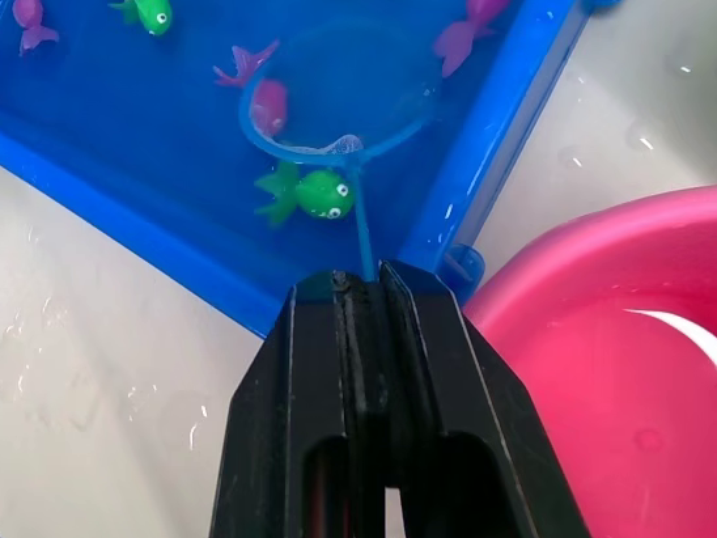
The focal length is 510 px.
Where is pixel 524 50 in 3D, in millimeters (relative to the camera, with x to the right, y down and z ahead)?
(38, -51, 121)

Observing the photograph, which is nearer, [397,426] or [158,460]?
[397,426]

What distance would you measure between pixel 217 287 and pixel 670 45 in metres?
0.170

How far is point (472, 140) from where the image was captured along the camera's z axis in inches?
4.82

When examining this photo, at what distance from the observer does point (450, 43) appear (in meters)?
0.180

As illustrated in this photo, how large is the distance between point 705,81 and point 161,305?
229 millimetres

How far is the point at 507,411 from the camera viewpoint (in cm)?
6.1

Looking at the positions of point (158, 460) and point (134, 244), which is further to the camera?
point (158, 460)

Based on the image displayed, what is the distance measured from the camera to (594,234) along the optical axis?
0.374 feet

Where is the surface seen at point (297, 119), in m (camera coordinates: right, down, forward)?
(-0.023, -0.056, 0.193)

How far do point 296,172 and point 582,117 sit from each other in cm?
10.2

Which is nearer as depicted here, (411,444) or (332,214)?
(411,444)

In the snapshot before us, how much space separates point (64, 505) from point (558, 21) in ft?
0.929

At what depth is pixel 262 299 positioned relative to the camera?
0.402 feet

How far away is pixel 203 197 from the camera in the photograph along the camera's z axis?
212 mm

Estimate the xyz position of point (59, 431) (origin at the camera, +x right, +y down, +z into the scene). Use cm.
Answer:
(-15.0, 8.1, 24.7)

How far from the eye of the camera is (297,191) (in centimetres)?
17.5

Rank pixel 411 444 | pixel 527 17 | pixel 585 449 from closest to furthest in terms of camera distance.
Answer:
pixel 411 444
pixel 527 17
pixel 585 449

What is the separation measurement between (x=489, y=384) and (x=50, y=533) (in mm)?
270

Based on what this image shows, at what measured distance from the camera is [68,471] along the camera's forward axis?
0.793ft

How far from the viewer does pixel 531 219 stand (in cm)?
18.4

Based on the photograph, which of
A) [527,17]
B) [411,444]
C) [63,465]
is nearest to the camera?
[411,444]

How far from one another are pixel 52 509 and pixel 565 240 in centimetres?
26.6
